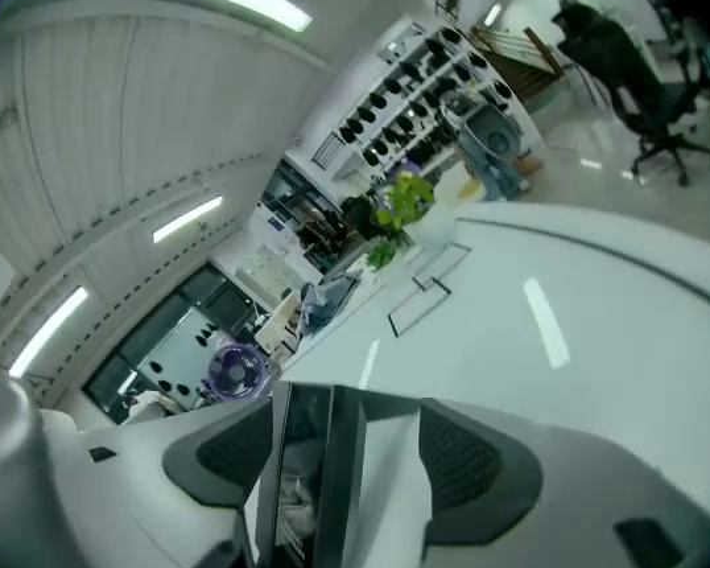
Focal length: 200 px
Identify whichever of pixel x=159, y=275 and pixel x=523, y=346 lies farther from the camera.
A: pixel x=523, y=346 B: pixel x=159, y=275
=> B: pixel x=159, y=275
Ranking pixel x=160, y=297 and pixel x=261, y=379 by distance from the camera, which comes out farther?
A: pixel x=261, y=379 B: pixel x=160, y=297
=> B: pixel x=160, y=297
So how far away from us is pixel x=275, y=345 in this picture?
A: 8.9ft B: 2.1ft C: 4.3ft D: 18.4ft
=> A: 8.9ft
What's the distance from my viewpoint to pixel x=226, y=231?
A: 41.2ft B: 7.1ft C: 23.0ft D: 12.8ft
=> D: 12.8ft
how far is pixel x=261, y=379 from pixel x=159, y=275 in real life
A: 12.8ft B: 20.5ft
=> A: 12.8ft
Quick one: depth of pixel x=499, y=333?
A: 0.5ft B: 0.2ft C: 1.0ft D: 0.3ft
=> A: 0.5ft
